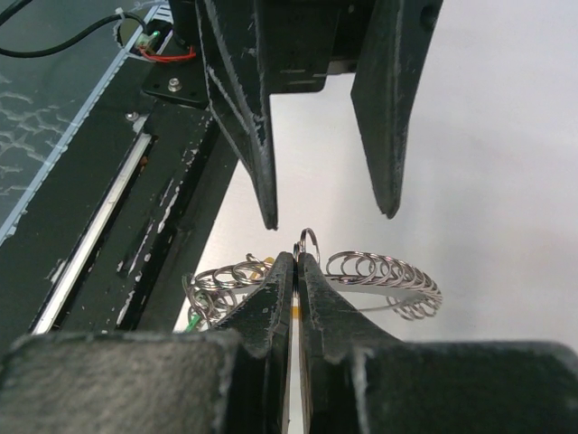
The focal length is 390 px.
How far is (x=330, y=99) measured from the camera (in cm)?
41.4

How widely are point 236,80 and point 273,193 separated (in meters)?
0.045

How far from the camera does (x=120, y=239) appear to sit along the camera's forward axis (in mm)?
331

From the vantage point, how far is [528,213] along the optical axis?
1.168 ft

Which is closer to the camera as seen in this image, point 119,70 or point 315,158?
point 315,158

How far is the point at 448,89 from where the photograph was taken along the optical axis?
42.7 centimetres

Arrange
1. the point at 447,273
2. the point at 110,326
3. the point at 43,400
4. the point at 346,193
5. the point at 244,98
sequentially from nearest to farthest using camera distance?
the point at 43,400 < the point at 244,98 < the point at 110,326 < the point at 447,273 < the point at 346,193

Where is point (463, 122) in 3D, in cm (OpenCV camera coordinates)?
(18.6, -10.0, 40.6)

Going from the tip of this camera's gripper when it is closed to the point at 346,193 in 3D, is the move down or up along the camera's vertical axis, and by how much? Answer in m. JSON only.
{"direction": "up", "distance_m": 0.039}

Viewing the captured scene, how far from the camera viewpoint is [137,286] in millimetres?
313

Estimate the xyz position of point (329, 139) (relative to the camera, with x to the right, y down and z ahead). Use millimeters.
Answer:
(41, -77, 389)

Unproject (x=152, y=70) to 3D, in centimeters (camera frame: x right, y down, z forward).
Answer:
(-14.4, -15.5, 41.4)

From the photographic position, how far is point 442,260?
0.331 metres

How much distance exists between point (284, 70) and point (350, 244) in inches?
7.20

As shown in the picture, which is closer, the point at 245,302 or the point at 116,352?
the point at 116,352

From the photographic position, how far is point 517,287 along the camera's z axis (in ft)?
1.056

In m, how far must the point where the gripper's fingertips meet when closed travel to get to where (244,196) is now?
0.214

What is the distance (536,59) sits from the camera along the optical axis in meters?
0.457

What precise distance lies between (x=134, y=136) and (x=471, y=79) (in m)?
0.373

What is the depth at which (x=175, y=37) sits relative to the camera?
426 mm

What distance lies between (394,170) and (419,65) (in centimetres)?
4.2

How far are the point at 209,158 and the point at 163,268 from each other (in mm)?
116

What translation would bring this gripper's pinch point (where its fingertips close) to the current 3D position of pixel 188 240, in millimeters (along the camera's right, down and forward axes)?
(-90, 4, 190)

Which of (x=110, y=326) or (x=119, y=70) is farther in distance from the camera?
(x=119, y=70)

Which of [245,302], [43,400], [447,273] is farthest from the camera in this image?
[447,273]

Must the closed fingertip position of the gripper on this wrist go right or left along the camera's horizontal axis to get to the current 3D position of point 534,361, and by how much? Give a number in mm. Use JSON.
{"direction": "right", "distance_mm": 18}

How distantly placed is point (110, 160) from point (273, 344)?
0.345m
